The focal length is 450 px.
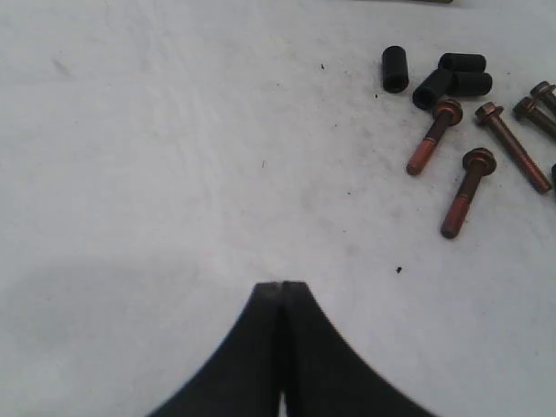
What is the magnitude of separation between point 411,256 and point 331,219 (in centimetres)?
4.5

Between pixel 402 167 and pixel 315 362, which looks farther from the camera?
pixel 402 167

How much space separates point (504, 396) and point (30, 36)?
284 millimetres

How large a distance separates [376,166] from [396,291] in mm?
75

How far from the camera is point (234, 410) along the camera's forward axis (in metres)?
0.067

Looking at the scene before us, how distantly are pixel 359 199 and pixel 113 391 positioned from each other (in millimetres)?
145

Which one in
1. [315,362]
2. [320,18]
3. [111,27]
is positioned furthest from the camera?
[320,18]

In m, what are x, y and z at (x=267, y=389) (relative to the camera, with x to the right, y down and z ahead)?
(-0.002, 0.028, 0.073)

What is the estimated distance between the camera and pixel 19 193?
7.27 inches

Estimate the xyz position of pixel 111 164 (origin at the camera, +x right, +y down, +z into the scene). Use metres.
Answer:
(-0.075, -0.020, 0.205)

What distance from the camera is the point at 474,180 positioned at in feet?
0.874

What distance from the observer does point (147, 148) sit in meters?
0.215

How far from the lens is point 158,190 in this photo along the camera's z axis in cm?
20.5

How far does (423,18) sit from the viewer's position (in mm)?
357

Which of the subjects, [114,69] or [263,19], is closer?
[114,69]

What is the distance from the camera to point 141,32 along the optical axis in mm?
257

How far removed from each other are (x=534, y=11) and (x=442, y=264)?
0.328m

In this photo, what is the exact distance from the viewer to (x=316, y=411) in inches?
2.59

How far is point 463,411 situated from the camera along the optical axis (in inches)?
7.60

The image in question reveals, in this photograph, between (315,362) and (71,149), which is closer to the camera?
(315,362)

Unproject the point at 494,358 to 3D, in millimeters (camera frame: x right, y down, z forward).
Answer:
(99, 68, 211)

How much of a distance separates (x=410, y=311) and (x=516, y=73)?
24.4cm

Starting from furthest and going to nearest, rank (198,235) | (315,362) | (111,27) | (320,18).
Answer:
(320,18) > (111,27) > (198,235) > (315,362)
